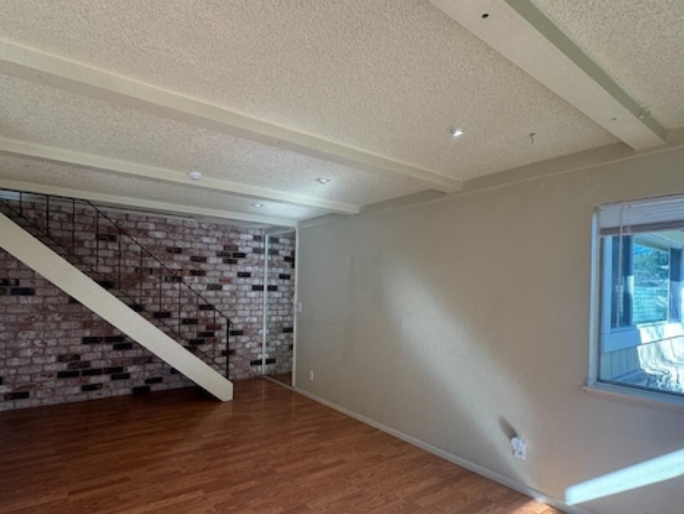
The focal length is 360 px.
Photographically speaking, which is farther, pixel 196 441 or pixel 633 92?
pixel 196 441

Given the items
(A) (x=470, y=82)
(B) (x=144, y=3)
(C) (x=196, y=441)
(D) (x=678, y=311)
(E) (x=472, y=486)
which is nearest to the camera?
(B) (x=144, y=3)

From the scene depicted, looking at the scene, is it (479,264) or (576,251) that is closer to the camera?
(576,251)

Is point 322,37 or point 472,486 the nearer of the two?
point 322,37

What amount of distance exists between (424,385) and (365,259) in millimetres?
1520

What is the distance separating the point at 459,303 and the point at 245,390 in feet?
11.3

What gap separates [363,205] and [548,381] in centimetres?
253

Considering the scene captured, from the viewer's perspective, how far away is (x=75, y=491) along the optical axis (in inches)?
91.5

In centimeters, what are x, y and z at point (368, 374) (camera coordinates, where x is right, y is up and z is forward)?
(29, -136, 405)

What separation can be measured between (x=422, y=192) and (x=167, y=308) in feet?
12.5

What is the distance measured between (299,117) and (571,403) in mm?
2542

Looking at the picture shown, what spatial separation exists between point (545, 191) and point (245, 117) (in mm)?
2140

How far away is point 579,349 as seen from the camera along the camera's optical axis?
2.48m

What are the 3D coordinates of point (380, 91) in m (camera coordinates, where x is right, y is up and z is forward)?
(0.17, 0.78, 1.83)

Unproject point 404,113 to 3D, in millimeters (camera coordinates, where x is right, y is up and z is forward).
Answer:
(324, 751, 2044)

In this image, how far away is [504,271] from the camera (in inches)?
116

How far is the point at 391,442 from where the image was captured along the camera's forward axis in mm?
3481

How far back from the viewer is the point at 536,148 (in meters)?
2.56

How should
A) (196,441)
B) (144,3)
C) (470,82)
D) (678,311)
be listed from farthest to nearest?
(196,441) → (678,311) → (470,82) → (144,3)

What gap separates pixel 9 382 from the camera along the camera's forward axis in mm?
3870

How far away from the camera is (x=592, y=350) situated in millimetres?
2446

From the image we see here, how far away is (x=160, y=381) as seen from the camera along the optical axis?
489 centimetres

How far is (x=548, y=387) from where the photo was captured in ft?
8.54
